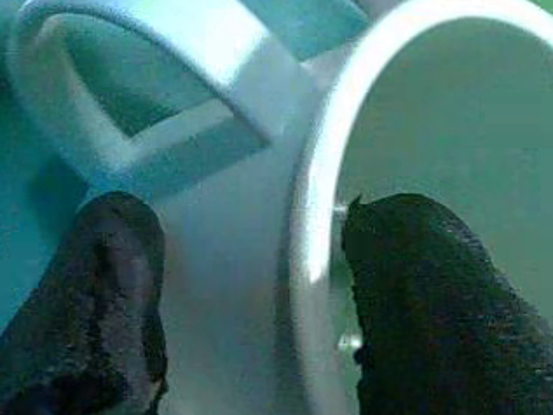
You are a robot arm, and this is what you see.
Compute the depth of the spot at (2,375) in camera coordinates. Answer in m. 0.07 m.
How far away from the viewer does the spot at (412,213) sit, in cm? 9 cm.
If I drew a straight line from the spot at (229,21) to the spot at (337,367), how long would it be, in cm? 5 cm.
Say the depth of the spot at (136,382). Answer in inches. 3 in.
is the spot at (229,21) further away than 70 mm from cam Yes.
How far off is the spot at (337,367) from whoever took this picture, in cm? 9 cm.
